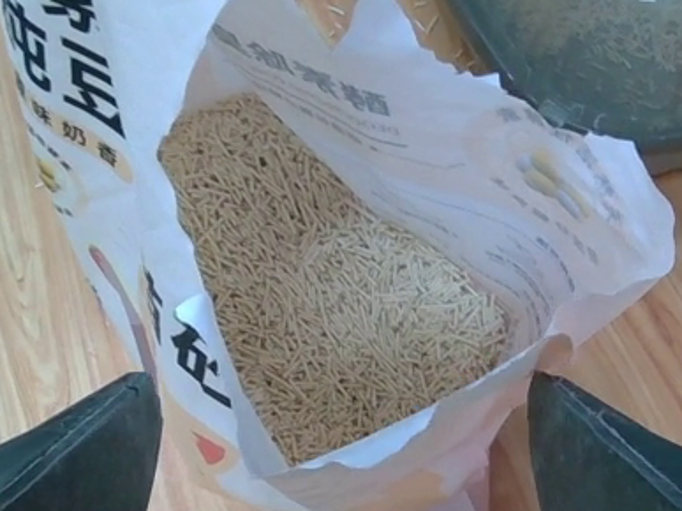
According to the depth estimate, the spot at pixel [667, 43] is 28.8 cm from the camera.
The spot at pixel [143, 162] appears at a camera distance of 14.0 cm.
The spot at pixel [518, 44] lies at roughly 33.2 cm from the camera.
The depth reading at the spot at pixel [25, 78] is 22.3 cm.
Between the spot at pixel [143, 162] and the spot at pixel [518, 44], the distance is 23.5 cm.
